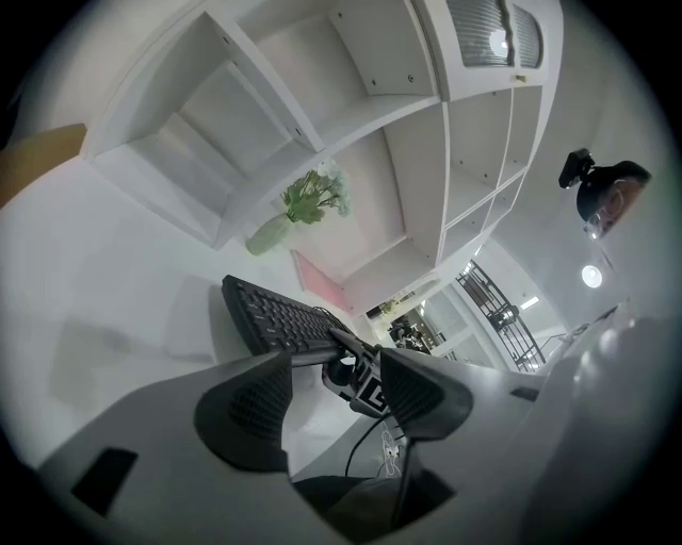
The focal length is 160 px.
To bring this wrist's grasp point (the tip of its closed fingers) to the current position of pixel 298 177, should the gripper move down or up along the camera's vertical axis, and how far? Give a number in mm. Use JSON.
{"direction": "up", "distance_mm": 202}

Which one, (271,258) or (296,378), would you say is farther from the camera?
(271,258)

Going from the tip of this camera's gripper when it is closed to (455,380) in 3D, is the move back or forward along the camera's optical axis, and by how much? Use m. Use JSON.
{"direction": "back", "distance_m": 0.065}

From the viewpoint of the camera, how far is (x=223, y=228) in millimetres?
259

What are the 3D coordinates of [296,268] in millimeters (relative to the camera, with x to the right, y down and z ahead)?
(-150, -15, 563)

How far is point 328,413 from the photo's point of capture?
0.237m

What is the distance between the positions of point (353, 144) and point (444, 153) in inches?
10.49

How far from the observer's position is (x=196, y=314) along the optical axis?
0.535ft

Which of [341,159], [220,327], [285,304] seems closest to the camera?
[220,327]

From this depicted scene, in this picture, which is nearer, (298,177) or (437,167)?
(298,177)

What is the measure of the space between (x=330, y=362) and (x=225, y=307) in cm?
18.6

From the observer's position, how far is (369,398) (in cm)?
19.6

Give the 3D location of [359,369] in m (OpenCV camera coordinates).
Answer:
(0.032, 0.150, 0.225)

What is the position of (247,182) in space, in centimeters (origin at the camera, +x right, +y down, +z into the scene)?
(-21.5, -21.4, 32.0)

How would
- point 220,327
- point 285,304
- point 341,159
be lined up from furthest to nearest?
point 341,159
point 285,304
point 220,327

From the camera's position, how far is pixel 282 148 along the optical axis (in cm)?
32.9

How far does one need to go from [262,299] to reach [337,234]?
502 millimetres

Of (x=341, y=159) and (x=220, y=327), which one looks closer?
(x=220, y=327)

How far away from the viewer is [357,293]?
84.8 cm

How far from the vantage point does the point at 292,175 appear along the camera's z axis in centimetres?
21.8

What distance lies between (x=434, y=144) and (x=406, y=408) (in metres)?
0.461

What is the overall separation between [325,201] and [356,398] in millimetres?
398

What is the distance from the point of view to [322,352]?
21.0cm

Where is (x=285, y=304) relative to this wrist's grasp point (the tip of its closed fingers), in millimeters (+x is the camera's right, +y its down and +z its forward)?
(-97, 0, 145)

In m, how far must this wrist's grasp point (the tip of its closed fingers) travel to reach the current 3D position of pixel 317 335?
0.144

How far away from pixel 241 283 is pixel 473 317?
13.578 feet

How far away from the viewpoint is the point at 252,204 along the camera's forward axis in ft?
0.770
